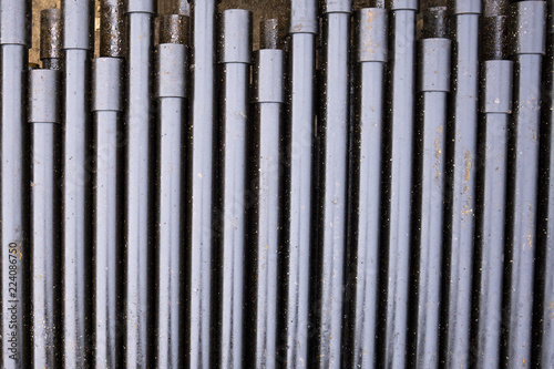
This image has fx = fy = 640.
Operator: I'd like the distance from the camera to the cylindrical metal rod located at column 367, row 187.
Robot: Roughly 89.1 cm.
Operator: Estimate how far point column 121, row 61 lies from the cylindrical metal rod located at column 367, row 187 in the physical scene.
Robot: Roughly 39.1 cm.
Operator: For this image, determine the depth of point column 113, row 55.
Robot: Roughly 91.9 cm.
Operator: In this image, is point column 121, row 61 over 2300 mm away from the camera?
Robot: No.
